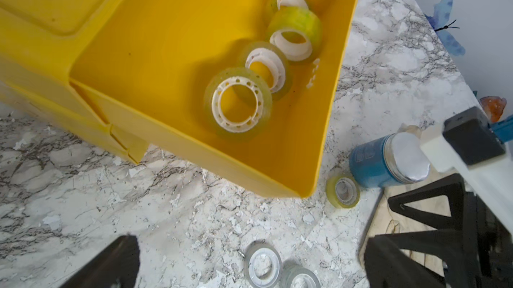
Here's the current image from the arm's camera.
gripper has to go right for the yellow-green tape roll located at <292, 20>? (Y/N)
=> Y
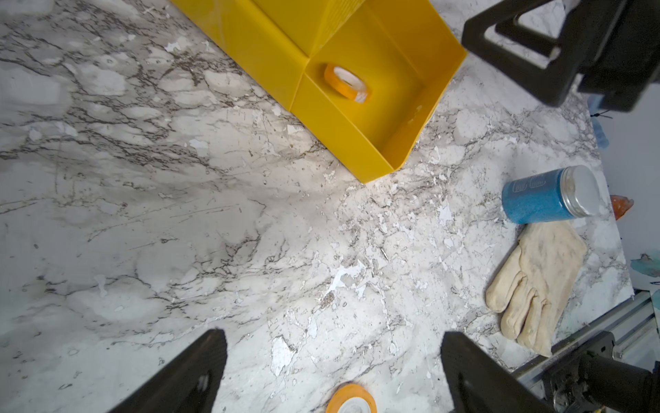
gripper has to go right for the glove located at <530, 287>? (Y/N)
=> Y
